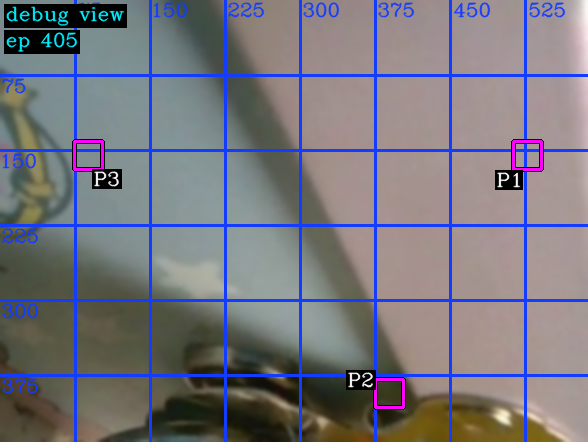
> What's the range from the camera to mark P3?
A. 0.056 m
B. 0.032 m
A. 0.056 m
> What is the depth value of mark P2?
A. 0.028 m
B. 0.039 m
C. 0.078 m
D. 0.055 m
C. 0.078 m
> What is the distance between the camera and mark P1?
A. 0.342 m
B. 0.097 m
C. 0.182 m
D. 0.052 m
D. 0.052 m
